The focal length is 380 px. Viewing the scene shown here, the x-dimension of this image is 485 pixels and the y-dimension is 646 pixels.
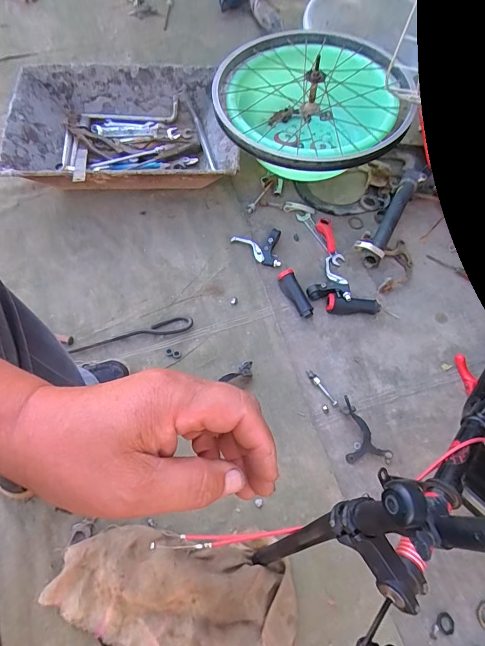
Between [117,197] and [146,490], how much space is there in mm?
794

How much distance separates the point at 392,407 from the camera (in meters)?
0.70

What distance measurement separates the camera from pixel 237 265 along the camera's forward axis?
79.7cm

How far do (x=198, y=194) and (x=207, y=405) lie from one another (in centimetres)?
74.0

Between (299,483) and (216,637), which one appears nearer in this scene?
(216,637)

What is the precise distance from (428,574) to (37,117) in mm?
1175

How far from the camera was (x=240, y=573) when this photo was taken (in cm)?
56.8

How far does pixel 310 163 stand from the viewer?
0.69 m

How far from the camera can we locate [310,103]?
2.498 feet

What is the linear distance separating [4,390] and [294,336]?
0.59 metres

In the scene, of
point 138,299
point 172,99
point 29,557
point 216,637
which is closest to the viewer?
point 216,637

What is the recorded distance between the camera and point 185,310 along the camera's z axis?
768mm

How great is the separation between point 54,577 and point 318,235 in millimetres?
767

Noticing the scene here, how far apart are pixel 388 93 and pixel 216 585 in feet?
2.94

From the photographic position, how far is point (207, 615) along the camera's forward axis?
0.56 meters

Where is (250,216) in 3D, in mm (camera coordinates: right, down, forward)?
(18, -232, 831)

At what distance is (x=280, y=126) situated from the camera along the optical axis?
0.88 m

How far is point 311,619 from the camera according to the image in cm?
57.7

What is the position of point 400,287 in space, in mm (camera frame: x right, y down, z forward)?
(322, -72, 778)

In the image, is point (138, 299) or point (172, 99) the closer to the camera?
point (138, 299)

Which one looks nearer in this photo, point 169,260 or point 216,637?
point 216,637

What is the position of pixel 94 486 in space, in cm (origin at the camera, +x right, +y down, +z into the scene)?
(-6.9, 7.6, 17.8)

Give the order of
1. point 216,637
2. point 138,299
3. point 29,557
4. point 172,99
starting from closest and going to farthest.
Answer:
point 216,637, point 29,557, point 138,299, point 172,99
